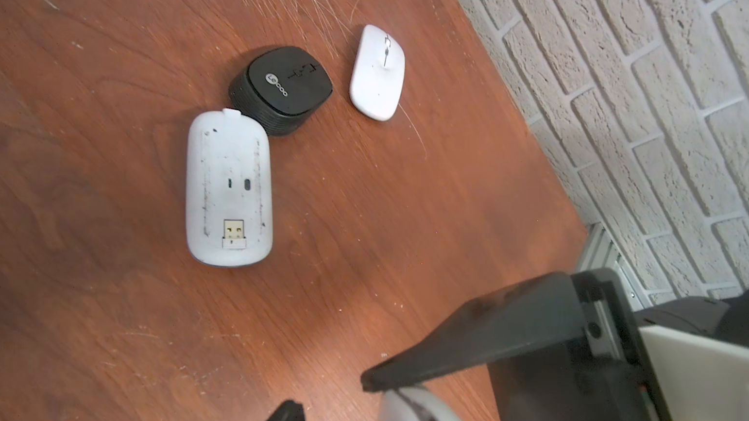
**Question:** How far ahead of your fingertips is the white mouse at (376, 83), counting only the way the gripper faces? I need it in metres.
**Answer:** 0.314 m

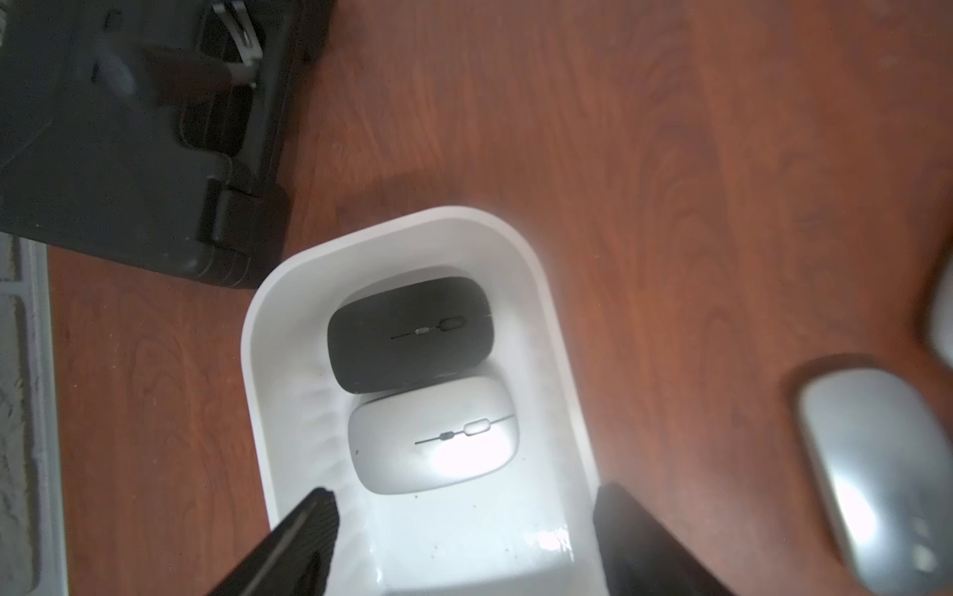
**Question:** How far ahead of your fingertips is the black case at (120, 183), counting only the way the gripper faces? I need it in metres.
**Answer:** 0.145 m

